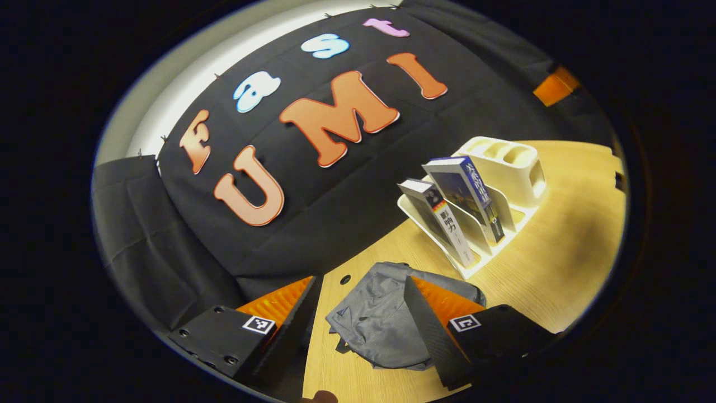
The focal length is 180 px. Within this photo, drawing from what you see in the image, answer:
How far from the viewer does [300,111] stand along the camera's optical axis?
21.06 inches

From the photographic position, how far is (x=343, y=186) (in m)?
0.669

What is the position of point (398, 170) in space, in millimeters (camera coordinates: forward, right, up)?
(652, 158, 143)

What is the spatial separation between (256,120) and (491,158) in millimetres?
788

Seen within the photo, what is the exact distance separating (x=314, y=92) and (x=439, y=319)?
71.1 centimetres

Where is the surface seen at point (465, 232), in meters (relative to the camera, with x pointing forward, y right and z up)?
(0.395, 0.280, -0.081)

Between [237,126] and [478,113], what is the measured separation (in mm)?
997

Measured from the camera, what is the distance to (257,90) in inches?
19.22

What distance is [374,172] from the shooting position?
654mm

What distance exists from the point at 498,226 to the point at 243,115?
938mm

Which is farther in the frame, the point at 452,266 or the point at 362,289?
the point at 362,289

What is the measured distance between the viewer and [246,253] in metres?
0.722

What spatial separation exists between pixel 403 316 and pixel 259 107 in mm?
879

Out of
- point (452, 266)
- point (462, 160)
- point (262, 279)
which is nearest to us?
point (462, 160)

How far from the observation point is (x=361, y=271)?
67.6cm

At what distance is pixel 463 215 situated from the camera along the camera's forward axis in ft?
1.134

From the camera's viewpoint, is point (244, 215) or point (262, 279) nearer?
point (244, 215)

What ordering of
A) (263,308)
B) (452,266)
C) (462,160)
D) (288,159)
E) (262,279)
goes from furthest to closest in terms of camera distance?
(262,279) → (288,159) → (452,266) → (462,160) → (263,308)

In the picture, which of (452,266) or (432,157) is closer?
(452,266)

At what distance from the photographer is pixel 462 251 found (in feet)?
1.110

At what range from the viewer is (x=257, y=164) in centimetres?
59.9

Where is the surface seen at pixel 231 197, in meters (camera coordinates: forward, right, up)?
(0.629, -0.537, 0.032)

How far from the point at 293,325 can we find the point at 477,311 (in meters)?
0.110
